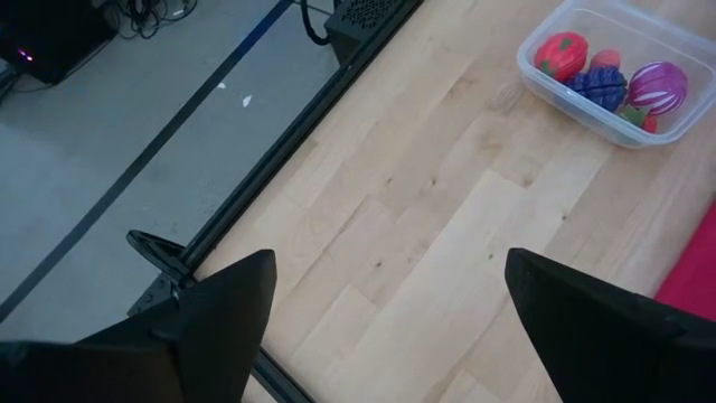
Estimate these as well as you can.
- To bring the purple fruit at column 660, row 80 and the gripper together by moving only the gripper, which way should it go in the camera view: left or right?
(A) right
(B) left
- A
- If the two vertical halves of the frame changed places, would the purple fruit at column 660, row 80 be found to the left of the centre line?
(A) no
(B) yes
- B
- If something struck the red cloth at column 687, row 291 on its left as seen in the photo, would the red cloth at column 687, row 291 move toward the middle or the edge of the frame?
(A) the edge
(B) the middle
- A
